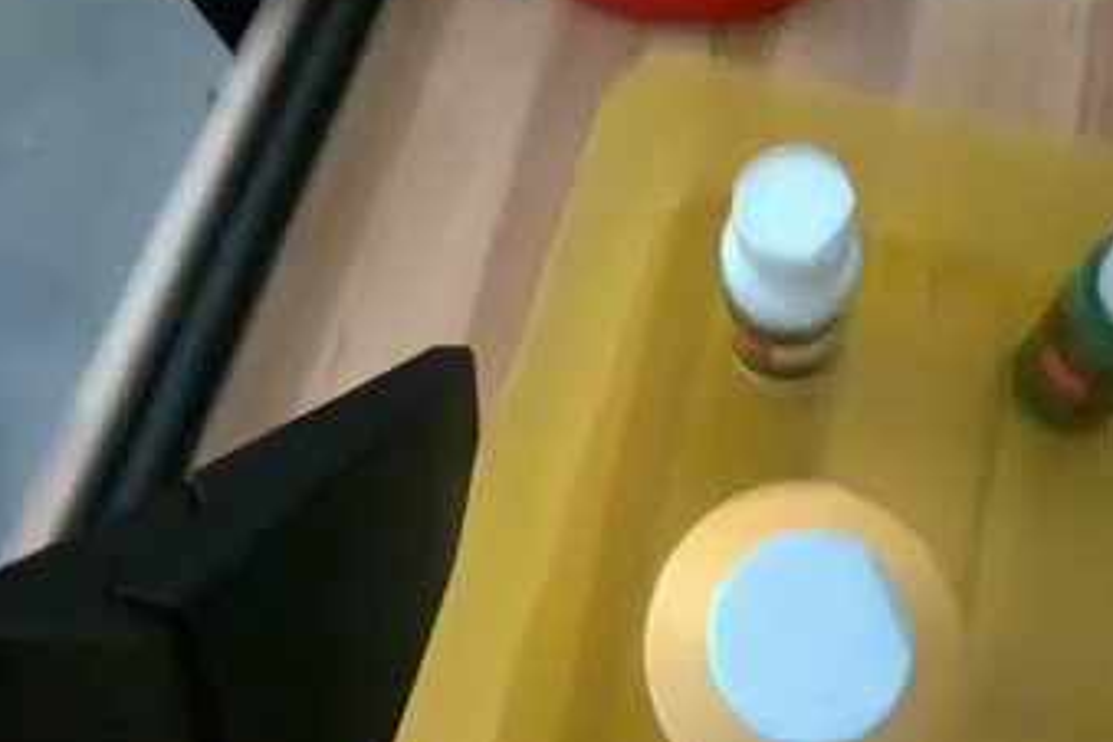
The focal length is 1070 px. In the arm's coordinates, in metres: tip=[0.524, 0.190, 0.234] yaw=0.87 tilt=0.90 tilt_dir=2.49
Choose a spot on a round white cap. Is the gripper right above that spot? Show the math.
Round white cap: at (812, 638)
Spot straight below the gripper: (810, 527)
Gap right in the image ≈ 0.000 m
Gap up in the image ≈ -0.014 m
Image right, in the arm's axes = (cos(yaw), sin(yaw)) = (cos(0.87), sin(0.87)) = (0.645, 0.764)
Image up, in the arm's axes = (-sin(yaw), cos(yaw)) = (-0.764, 0.645)
Move = gap right × image right + gap up × image up = 0.000 × (0.645, 0.764) + (-0.014) × (-0.764, 0.645) = (0.011, -0.009) m
Goal = tip + move = (0.524, 0.190) + (0.011, -0.009) = (0.535, 0.181) m
Length of the move = √(0.011² + (-0.009)²) = 0.014 m
Lined up (within 0.02 m)? 0.014 < 0.02, so yes
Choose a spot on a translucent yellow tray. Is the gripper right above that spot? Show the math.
Translucent yellow tray: at (635, 428)
Spot straight below the gripper: (810, 527)
Gap right in the image ≈ -0.048 m
Gap up in the image ≈ 0.075 m
Image right, in the arm's axes = (cos(yaw), sin(yaw)) = (cos(0.87), sin(0.87)) = (0.645, 0.764)
Image up, in the arm's axes = (-sin(yaw), cos(yaw)) = (-0.764, 0.645)
Move = gap right × image right + gap up × image up = -0.048 × (0.645, 0.764) + 0.075 × (-0.764, 0.645) = (-0.088, 0.012) m
Goal = tip + move = (0.524, 0.190) + (-0.088, 0.012) = (0.436, 0.202) m
Length of the move = √((-0.088)² + 0.012²) = 0.089 m
Lined up (within 0.02 m)? 0.089 ≥ 0.02, so no
